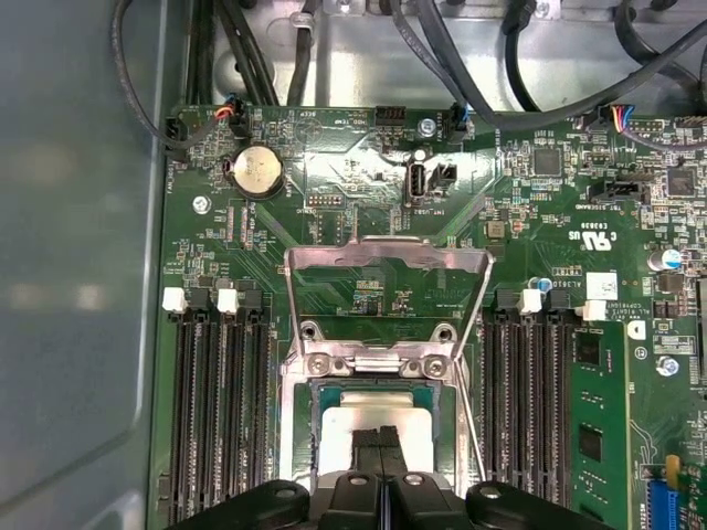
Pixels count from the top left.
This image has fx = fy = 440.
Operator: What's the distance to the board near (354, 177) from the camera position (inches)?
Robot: I'd say 7.3 in.
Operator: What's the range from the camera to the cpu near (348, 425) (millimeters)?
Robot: I'd estimate 169 mm.
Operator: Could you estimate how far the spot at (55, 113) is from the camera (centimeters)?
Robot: About 12.0 cm from the camera.
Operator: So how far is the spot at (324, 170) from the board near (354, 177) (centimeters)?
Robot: Close to 1.3 cm.
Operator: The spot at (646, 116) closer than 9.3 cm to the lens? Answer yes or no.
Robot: no
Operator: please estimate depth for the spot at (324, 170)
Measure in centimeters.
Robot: I'd say 18.6 cm.
